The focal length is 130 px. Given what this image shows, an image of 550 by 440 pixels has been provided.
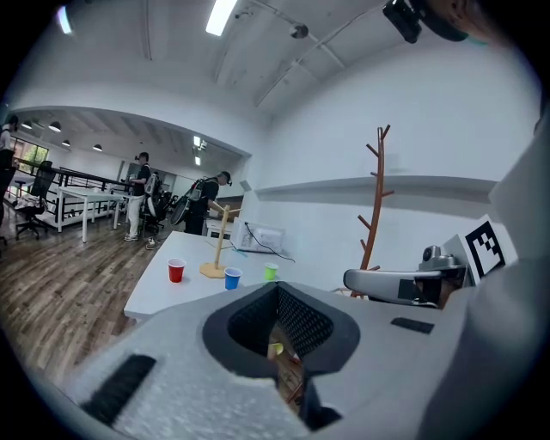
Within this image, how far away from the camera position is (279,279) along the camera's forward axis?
2.255ft

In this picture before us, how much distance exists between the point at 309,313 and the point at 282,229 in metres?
1.12

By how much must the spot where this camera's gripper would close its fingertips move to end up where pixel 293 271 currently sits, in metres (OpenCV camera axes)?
(0.127, 0.320, 0.755)

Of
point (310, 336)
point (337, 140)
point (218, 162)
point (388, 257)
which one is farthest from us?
point (218, 162)

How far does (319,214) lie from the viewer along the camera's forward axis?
1159mm

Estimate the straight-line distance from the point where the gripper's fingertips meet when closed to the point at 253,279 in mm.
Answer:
583

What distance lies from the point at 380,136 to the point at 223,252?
124.4 cm

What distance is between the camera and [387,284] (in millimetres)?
86

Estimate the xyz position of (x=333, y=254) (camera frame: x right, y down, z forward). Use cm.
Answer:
(46.3, 29.2, 95.2)

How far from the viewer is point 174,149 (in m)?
4.32

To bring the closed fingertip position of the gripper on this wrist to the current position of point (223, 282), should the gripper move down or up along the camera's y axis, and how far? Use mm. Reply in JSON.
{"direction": "down", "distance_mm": 232}

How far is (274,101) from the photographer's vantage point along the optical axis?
1.96 m

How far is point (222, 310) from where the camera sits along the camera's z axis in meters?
0.06

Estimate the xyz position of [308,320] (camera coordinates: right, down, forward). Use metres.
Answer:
(0.021, 0.065, 0.069)

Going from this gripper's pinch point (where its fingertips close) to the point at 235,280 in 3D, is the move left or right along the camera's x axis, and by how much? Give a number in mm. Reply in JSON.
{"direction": "left", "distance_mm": 162}

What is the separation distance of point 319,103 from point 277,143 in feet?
2.87

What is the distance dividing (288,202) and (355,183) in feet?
2.80

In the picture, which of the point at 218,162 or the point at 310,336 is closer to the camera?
the point at 310,336

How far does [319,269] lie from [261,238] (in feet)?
1.81

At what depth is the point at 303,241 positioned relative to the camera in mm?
1243

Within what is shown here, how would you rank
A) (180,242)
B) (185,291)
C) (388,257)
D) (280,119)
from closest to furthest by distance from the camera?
1. (185,291)
2. (388,257)
3. (180,242)
4. (280,119)

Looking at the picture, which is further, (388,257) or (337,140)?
(337,140)

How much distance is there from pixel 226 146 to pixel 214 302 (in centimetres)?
259.0

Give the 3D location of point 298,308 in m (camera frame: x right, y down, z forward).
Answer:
(0.017, 0.062, 0.077)

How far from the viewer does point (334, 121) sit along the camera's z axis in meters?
1.04

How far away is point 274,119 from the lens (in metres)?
2.29

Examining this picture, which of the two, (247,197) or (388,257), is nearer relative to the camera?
(388,257)
